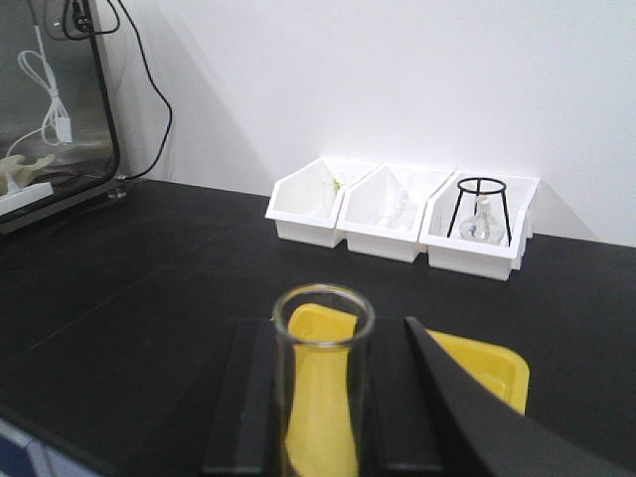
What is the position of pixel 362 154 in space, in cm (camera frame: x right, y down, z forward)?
(9.8, -15.4, 109.3)

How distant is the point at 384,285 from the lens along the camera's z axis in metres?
0.818

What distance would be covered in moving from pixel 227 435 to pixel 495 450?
0.040m

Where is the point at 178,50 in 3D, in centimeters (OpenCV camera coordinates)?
(-34.8, -43.2, 122.8)

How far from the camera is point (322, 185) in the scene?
112.9 cm

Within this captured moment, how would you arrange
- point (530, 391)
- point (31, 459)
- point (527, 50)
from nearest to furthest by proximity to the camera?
1. point (530, 391)
2. point (31, 459)
3. point (527, 50)

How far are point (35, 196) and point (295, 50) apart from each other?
0.675 meters

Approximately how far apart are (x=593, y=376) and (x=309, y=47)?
808mm

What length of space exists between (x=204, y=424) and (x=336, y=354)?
3.0cm

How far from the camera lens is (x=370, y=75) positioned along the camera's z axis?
1.017m

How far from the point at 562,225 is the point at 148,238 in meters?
0.840

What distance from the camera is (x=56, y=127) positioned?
3.765ft

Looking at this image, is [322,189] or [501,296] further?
[322,189]

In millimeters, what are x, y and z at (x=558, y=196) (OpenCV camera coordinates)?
(451, -51, 928)

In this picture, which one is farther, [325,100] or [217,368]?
[325,100]

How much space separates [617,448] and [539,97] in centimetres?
60.3

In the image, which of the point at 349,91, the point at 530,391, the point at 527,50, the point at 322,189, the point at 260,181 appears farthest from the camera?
the point at 260,181

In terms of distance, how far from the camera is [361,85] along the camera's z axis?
103.4 centimetres

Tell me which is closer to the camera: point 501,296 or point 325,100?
point 501,296

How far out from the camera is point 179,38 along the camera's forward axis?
3.978 feet

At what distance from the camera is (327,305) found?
106 millimetres

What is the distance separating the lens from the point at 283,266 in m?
0.902

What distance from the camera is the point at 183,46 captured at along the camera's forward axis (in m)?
1.217
